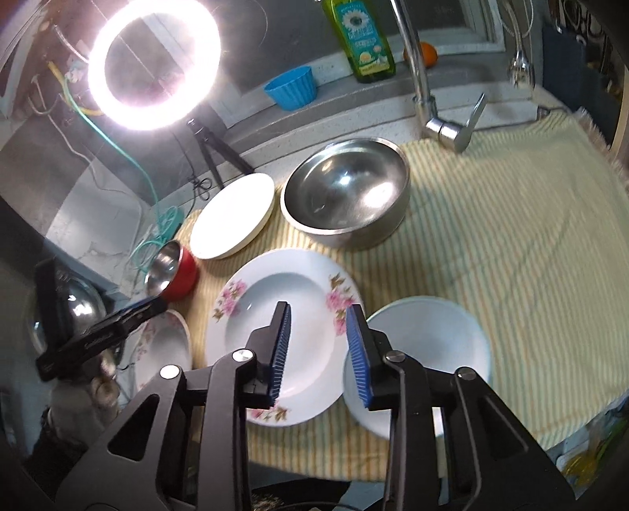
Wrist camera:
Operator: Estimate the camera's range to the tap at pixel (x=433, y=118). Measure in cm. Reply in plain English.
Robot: The camera sees the tap at pixel (x=433, y=118) at a depth of 29.2 cm.
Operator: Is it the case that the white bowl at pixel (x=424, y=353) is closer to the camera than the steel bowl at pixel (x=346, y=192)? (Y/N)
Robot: Y
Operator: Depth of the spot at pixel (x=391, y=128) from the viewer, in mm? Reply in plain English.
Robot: From where the picture was taken, the spot at pixel (x=391, y=128) is about 434 mm away.
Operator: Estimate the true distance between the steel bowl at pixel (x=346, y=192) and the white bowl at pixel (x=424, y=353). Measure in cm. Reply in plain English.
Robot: The estimated distance from the white bowl at pixel (x=424, y=353) to the steel bowl at pixel (x=346, y=192) is 20.4 cm.
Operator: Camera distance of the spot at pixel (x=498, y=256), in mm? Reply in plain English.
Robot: Measured from the camera, the spot at pixel (x=498, y=256) is 206 mm away.
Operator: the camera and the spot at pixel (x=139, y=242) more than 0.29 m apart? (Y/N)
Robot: Y
